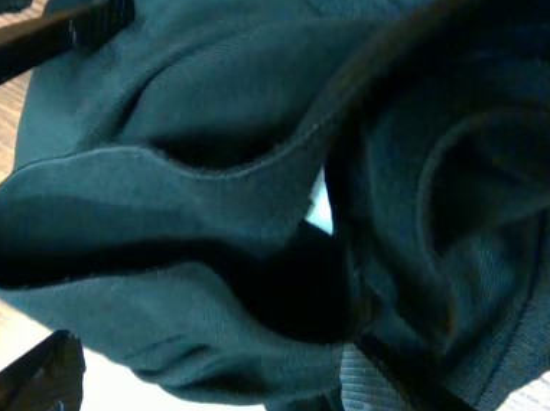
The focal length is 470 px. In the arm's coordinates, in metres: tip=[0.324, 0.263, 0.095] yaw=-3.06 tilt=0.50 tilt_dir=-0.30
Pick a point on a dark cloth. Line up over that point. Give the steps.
Dark cloth: pixel (472, 101)
Going straight down, the gripper lands at: (310, 243)
Gap right in the picture ≈ 0.042 m
Gap up in the picture ≈ 0.048 m
Picture right, in the arm's axes = (cos(yaw), sin(yaw)) = (cos(-3.06), sin(-3.06)) = (-0.997, -0.082)
Picture up, in the arm's axes = (-sin(yaw), cos(yaw)) = (0.082, -0.997)
Move = gap right · picture right + gap up · picture up = 0.042 · (-0.997, -0.082) + 0.048 · (0.082, -0.997) = (-0.038, -0.051) m
New position = tip + move = (0.324, 0.263) + (-0.038, -0.051) = (0.286, 0.212) m
Distance to move = √((-0.038)² + (-0.051)²) = 0.064 m
Already lined up (within 0.02 m)? 0.064 ≥ 0.02, so no
